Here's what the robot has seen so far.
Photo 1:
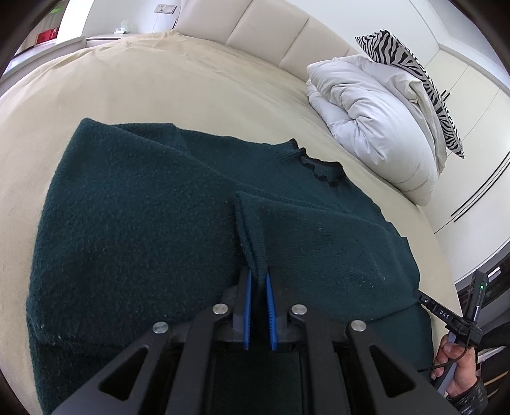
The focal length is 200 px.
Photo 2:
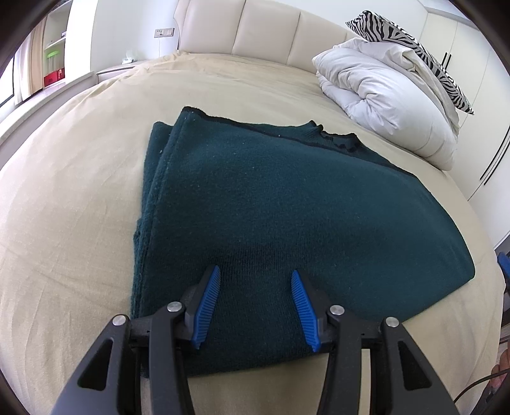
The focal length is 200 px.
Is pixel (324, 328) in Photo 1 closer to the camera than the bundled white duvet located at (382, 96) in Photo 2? yes
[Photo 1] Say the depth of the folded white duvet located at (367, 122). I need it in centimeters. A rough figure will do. about 40 cm
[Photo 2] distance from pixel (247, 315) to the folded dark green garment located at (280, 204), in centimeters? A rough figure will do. about 8 cm
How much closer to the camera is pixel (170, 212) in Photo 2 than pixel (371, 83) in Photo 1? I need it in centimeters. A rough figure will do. 29 cm
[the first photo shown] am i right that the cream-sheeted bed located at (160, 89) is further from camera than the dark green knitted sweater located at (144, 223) yes
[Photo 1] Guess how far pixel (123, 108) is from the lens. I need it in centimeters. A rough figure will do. about 15 cm
